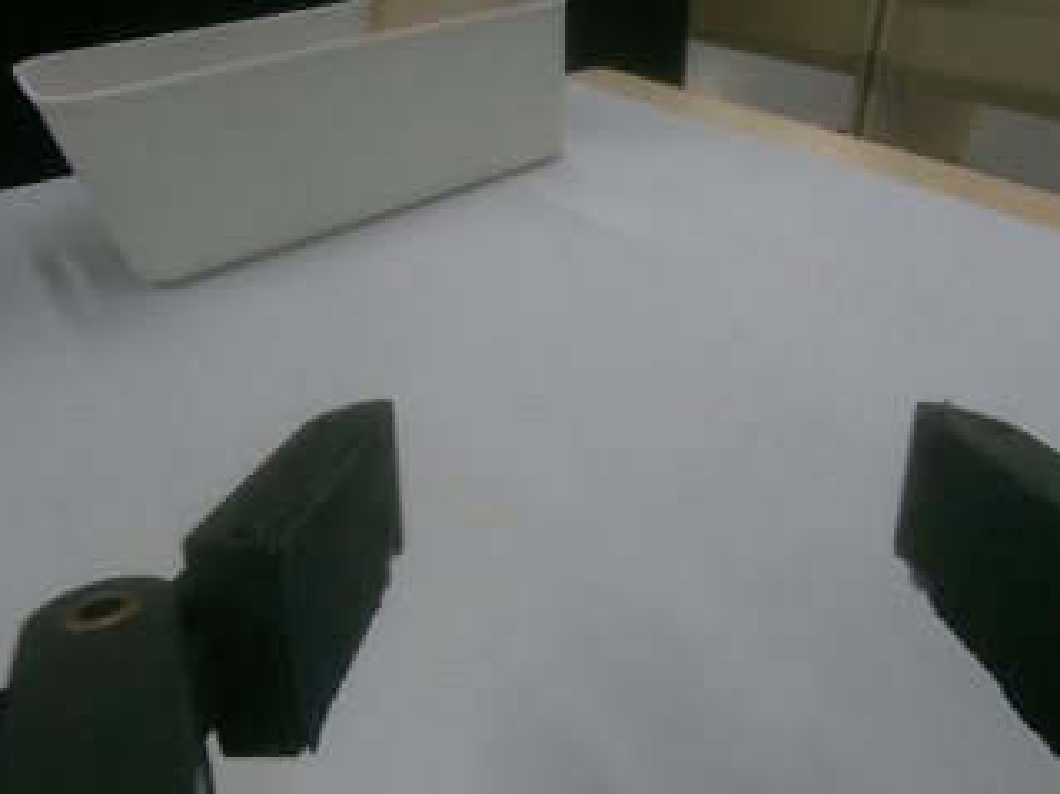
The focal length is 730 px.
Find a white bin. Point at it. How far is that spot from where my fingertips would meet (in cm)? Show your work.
Where the fingertips would meet: at (641, 436), depth ≈ 11.2 cm
White bin: at (254, 131), depth ≈ 34.1 cm
Forward = object depth − fingertip depth = 34.1 − 11.2 = 22.9 cm
Right of the fingertips ≈ -16.5 cm
Down from the fingertips ≈ -13.2 cm
Distance = √(forward² + right² + down²) = √(22.9² + (-16.5)² + (-13.2)²) = 31.2 cm
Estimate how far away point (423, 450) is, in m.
0.26
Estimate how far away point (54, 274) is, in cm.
37.1
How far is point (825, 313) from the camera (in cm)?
31.5
